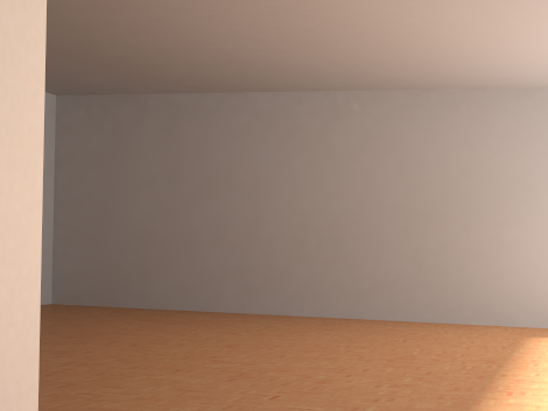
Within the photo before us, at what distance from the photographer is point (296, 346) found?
1239cm

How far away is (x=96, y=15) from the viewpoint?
13.1m

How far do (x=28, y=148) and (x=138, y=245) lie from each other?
602 inches

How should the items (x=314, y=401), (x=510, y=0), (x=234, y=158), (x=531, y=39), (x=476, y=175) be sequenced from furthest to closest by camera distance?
(x=234, y=158), (x=476, y=175), (x=531, y=39), (x=510, y=0), (x=314, y=401)

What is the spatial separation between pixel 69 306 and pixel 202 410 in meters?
12.4

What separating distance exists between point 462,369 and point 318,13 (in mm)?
4754

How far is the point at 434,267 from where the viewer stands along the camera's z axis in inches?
699

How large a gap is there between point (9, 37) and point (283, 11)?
8.73 metres

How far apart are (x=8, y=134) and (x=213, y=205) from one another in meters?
14.9

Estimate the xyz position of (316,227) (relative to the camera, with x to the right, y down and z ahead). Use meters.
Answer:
(0.76, 0.40, 18.39)

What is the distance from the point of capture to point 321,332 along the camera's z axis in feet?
48.4

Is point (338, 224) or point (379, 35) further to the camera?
point (338, 224)

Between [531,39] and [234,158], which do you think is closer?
[531,39]

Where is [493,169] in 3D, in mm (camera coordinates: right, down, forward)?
(3703, -598, 17557)

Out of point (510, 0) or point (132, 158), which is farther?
point (132, 158)

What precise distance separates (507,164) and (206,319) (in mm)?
5669

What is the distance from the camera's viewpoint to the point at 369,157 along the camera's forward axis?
1819 cm

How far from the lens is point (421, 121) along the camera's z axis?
707 inches

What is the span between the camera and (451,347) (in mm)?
12889

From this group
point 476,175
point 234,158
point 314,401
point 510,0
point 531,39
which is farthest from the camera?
point 234,158

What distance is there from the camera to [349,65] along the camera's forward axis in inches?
629

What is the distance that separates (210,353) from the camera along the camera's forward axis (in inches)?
442

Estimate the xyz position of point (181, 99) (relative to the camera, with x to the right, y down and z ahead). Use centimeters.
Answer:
(-171, -193, 1927)
